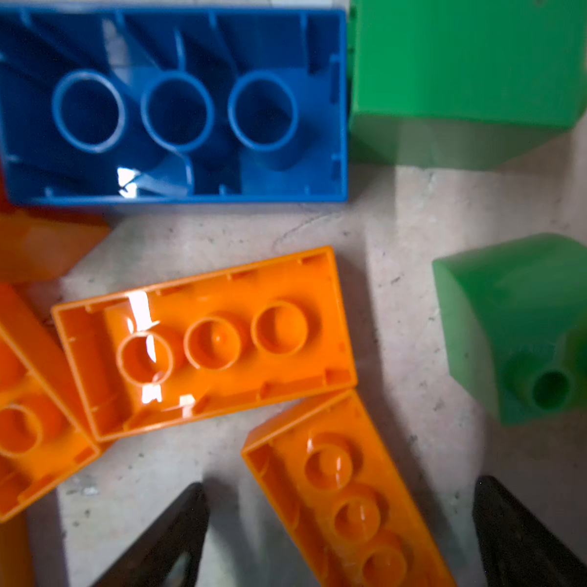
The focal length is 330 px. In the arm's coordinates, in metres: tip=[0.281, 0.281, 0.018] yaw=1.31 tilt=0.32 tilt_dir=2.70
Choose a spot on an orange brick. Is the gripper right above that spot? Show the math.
Orange brick: pixel (190, 349)
Spot straight below the gripper: (333, 496)
Offset right in the picture ≈ -0.034 m
Offset up in the picture ≈ 0.043 m
Picture right, in the arm's axes = (cos(yaw), sin(yaw)) = (cos(1.31), sin(1.31)) = (0.258, 0.966)
Picture up, in the arm's axes = (-sin(yaw), cos(yaw)) = (-0.966, 0.258)
Move = offset right × picture right + offset up × picture up = -0.034 × (0.258, 0.966) + 0.043 × (-0.966, 0.258) = (-0.050, -0.022) m
Target = tip + move = (0.281, 0.281) + (-0.050, -0.022) = (0.231, 0.259) m
Distance to move = √((-0.050)² + (-0.022)²) = 0.055 m
Lined up (within 0.02 m)? 0.055 ≥ 0.02, so no
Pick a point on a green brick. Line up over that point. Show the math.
Green brick: pixel (545, 331)
Spot straight below the gripper: (333, 496)
Offset right in the picture ≈ 0.039 m
Offset up in the picture ≈ 0.050 m
Picture right, in the arm's axes = (cos(yaw), sin(yaw)) = (cos(1.31), sin(1.31)) = (0.258, 0.966)
Picture up, in the arm's axes = (-sin(yaw), cos(yaw)) = (-0.966, 0.258)
Move = offset right × picture right + offset up × picture up = 0.039 × (0.258, 0.966) + 0.050 × (-0.966, 0.258) = (-0.038, 0.051) m
Target = tip + move = (0.281, 0.281) + (-0.038, 0.051) = (0.243, 0.332) m
Distance to move = √((-0.038)² + 0.051²) = 0.064 m
Lined up before moving (within 0.02 m)? 0.064 ≥ 0.02, so no
